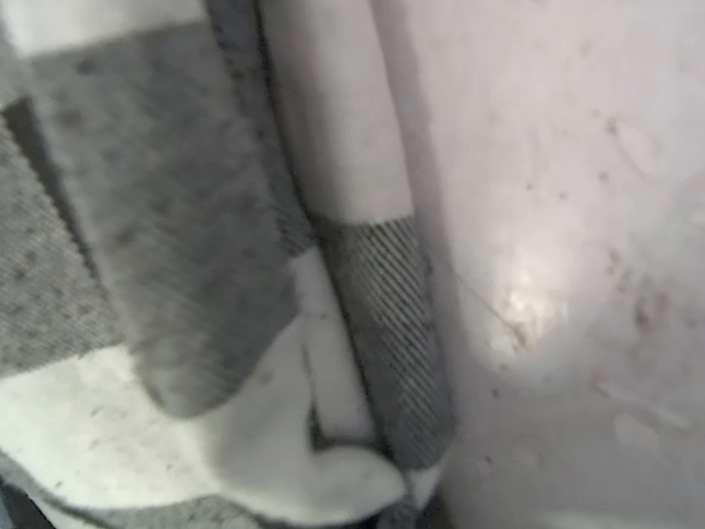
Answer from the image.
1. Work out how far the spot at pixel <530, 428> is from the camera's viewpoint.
about 8.0 cm
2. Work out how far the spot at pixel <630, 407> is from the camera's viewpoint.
about 6.8 cm
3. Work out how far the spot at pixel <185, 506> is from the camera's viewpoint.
about 9.7 cm
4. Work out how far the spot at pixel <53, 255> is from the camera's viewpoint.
about 7.7 cm
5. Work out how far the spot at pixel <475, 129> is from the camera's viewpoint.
about 6.7 cm
